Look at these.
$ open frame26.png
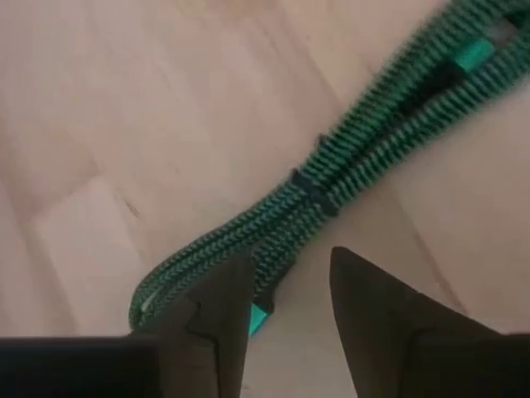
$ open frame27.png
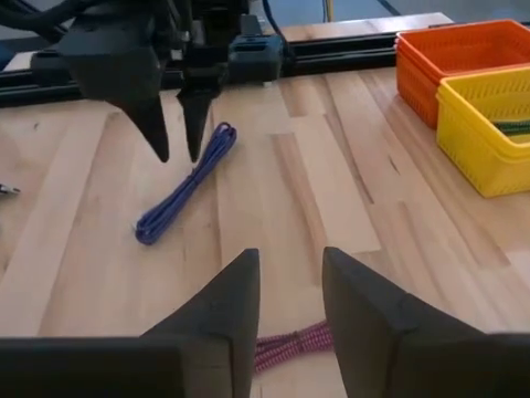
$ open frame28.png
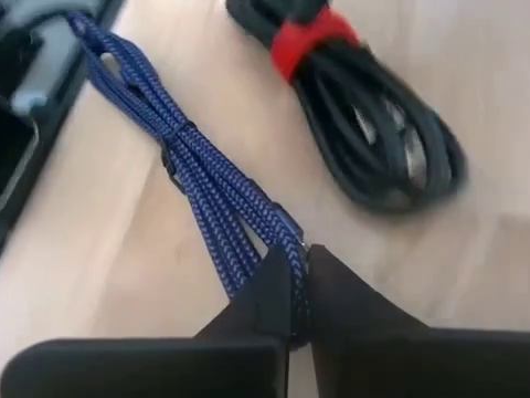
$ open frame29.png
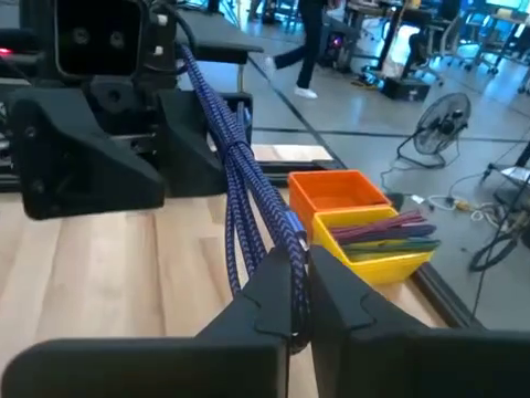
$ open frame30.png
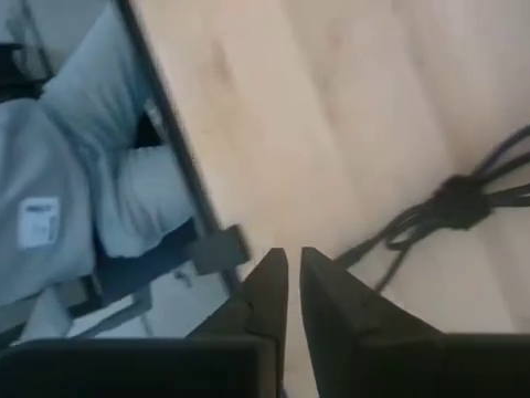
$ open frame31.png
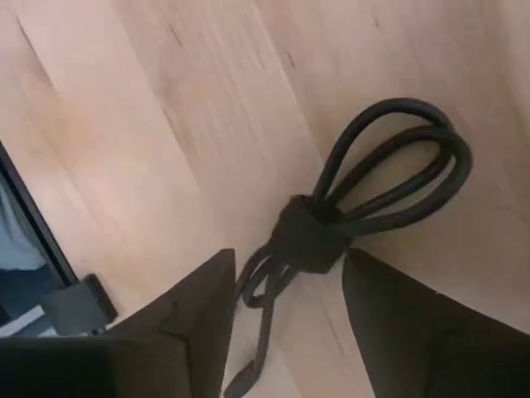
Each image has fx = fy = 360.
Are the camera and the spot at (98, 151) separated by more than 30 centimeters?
No.
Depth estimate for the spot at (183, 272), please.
14.6 centimeters.
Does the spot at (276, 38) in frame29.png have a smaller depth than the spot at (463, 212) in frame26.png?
No.
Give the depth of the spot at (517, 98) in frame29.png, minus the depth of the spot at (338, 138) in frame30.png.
506.8 centimeters.
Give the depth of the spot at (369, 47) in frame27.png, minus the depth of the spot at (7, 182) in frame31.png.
36.4 centimeters.
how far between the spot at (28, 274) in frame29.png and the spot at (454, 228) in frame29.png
237.5 centimeters.
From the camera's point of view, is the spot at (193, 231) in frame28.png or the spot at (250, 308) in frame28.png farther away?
The spot at (193, 231) in frame28.png.
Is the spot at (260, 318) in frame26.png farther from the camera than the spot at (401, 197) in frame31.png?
Yes.
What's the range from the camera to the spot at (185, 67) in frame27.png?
26.3 centimeters.
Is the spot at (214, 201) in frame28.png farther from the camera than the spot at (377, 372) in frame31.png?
Yes.
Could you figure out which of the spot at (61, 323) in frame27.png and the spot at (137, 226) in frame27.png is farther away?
The spot at (137, 226) in frame27.png.
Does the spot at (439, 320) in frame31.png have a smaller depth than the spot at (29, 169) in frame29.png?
Yes.
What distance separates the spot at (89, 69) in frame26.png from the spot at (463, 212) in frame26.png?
15.2 centimeters.
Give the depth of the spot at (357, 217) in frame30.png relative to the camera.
18.4 centimeters.
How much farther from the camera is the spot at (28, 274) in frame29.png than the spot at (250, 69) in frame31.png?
34.7 centimeters.
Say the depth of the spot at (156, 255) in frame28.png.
12.7 centimeters.
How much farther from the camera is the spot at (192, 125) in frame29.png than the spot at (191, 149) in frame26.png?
4.5 centimeters.
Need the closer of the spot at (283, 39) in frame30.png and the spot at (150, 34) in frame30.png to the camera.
The spot at (283, 39) in frame30.png.
